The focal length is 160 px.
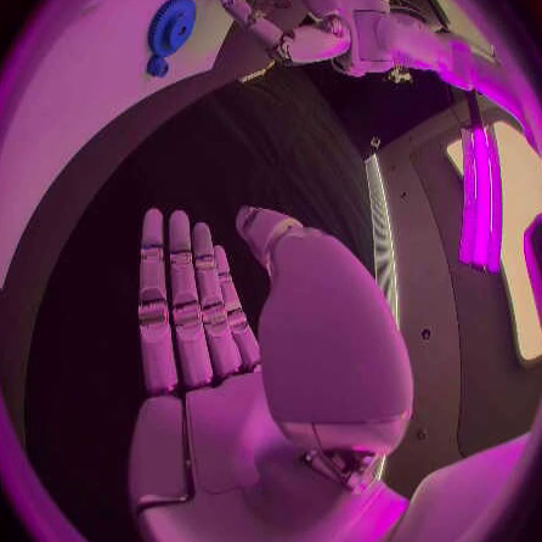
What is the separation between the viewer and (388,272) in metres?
1.56

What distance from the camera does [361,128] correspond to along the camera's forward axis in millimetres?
1988

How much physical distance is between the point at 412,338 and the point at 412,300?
0.30m

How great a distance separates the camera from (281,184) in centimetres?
88.3

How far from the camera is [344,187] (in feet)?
4.90

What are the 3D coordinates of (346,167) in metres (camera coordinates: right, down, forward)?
(0.901, -0.990, 1.679)

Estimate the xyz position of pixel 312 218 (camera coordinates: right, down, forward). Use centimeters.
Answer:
(27.5, -27.8, 103.4)

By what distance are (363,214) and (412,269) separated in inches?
30.18

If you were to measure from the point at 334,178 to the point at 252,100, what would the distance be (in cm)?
91.5

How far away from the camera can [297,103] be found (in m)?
1.21

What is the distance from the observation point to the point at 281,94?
108.5 cm

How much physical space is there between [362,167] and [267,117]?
206.9cm

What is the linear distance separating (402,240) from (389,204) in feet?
1.67

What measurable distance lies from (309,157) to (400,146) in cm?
194.0

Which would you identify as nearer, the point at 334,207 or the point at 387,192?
the point at 334,207

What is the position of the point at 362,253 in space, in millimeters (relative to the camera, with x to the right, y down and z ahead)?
(937, -147, 1518)

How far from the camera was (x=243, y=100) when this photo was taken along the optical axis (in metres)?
0.81

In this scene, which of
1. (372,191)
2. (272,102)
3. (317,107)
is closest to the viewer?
(272,102)

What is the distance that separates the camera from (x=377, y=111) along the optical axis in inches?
65.71

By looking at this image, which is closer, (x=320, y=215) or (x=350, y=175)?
(x=320, y=215)

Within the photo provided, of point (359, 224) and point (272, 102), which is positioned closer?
point (272, 102)

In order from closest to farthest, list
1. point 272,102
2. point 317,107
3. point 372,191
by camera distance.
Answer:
point 272,102 < point 317,107 < point 372,191

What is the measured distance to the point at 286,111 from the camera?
1.07 m
